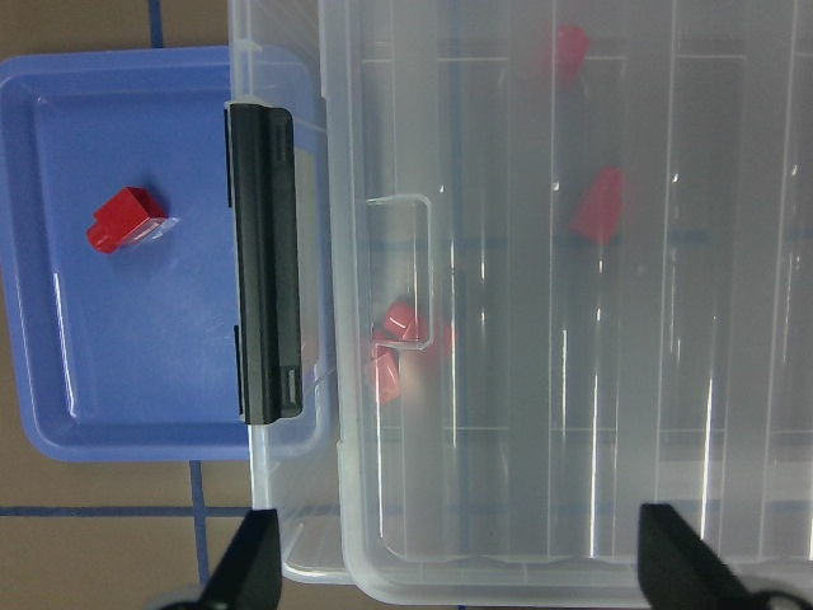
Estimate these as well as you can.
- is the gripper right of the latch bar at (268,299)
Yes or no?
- Yes
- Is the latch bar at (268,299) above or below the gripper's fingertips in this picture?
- Above.
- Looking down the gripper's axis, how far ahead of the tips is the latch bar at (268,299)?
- Approx. 16.3 cm.
